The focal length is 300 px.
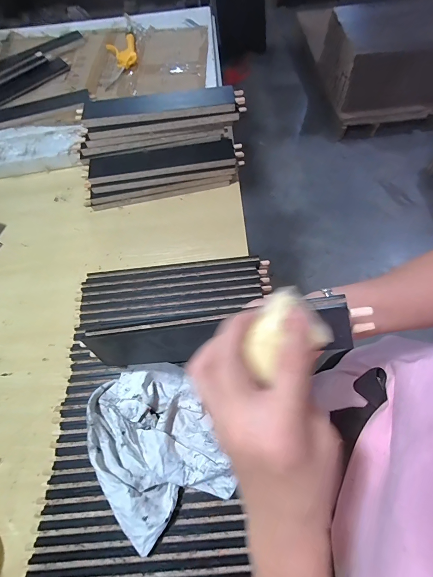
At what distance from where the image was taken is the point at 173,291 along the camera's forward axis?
47.3 centimetres

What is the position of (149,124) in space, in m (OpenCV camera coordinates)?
(-0.125, -0.307, 0.559)

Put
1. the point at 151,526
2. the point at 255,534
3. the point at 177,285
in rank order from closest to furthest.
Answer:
the point at 255,534, the point at 151,526, the point at 177,285

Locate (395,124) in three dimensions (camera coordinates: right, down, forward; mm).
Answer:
(1087, -994, 1810)

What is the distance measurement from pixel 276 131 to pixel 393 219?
873 millimetres

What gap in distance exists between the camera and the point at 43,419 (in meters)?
0.457

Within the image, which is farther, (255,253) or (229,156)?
(255,253)

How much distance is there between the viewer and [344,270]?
151.8 cm

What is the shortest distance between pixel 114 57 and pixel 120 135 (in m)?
0.461

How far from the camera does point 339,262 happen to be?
152.7 cm

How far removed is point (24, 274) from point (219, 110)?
480 millimetres

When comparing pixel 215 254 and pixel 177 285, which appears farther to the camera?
pixel 215 254

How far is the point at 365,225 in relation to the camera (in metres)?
1.625

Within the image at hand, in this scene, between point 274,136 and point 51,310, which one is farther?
point 274,136

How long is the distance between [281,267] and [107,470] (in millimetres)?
1272

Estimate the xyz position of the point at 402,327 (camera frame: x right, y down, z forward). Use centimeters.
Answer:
(19.0, 4.0, 30.4)

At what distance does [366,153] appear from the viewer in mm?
1810

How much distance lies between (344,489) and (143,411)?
0.759 ft

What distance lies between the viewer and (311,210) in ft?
5.447

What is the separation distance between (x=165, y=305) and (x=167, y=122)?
13.85 inches

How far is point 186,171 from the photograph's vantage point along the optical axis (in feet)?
1.909

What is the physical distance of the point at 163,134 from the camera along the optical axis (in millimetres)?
582

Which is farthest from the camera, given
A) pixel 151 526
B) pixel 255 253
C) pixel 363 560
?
pixel 255 253
